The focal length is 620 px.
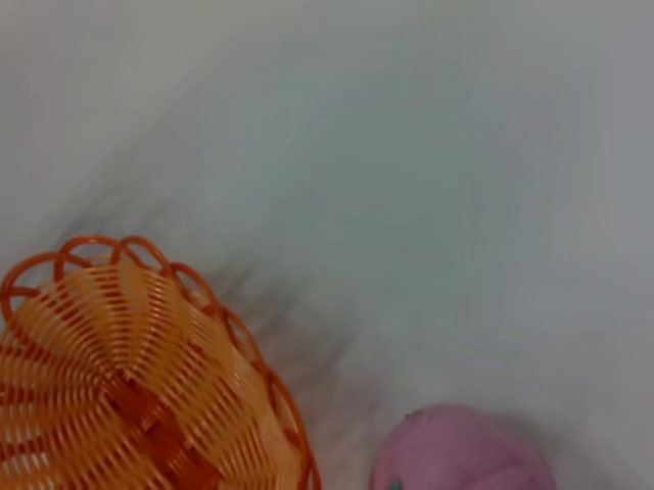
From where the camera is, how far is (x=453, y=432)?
19.9cm

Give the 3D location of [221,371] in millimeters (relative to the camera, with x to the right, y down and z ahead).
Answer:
(-48, 53, 262)

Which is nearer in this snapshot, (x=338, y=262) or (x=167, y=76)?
(x=338, y=262)

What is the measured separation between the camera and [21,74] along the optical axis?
0.393 m

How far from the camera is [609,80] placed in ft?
0.937

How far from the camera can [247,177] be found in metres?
0.316

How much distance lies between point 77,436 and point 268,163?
6.05 inches

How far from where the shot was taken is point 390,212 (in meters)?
0.287

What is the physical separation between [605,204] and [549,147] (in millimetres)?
36

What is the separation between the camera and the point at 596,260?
0.833 feet

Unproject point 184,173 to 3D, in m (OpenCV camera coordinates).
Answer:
(-0.079, -0.039, 0.328)

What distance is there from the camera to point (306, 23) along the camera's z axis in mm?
348

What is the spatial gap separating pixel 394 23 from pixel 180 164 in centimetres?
13.7

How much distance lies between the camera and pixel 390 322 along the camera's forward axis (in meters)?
0.266

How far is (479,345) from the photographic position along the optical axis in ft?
0.827

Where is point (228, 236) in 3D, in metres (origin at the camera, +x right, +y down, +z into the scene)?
(-0.052, -0.005, 0.304)

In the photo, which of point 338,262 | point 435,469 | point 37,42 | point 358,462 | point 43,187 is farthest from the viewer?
point 37,42

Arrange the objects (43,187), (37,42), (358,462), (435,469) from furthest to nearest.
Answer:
(37,42) > (43,187) > (358,462) > (435,469)

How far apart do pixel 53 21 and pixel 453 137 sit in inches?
11.02

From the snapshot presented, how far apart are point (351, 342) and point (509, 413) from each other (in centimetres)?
7.0

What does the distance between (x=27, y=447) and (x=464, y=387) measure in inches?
7.26

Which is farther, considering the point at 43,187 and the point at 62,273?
the point at 43,187
